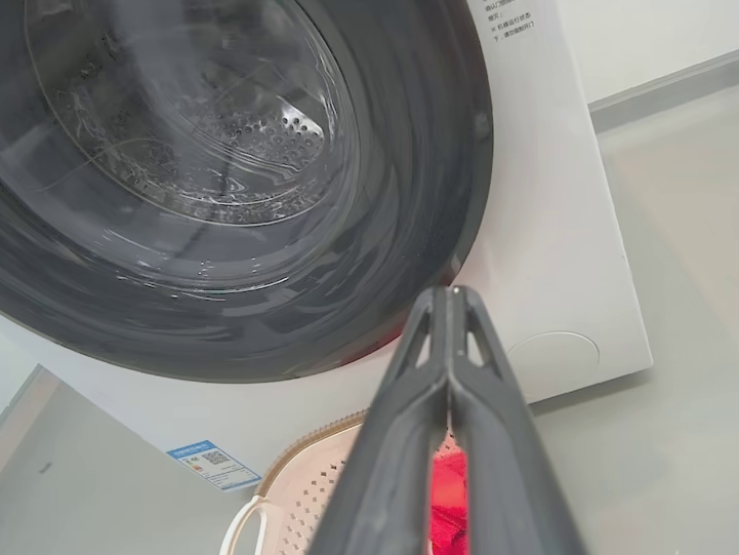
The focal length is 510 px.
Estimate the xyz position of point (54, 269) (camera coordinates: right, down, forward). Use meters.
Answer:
(-0.276, -0.007, 0.509)

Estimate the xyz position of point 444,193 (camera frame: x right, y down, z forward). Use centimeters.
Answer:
(5.8, -6.6, 39.4)

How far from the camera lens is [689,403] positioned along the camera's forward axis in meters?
0.506

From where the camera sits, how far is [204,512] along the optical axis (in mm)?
828

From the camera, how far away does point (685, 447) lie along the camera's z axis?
47.4 centimetres

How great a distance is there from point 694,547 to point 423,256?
360 mm

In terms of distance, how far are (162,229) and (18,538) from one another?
34.88 inches

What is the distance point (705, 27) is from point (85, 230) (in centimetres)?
104.0

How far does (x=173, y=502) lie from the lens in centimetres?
89.1

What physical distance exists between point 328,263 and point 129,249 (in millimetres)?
193

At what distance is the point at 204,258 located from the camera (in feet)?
1.684

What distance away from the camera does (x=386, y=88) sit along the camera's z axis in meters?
0.367

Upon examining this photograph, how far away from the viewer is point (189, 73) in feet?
1.420

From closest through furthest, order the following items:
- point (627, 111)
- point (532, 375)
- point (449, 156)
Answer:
1. point (449, 156)
2. point (532, 375)
3. point (627, 111)

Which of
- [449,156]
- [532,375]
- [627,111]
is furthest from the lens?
[627,111]

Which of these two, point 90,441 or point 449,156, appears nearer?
point 449,156

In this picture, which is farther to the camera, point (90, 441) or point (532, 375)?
point (90, 441)

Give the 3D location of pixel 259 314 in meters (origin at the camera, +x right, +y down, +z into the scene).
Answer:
(-0.098, 0.034, 0.492)

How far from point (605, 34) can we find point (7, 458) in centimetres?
158.6

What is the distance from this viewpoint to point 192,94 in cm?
44.4

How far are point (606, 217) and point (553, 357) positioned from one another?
17.1cm

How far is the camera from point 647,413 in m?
0.526

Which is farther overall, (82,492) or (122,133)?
(82,492)
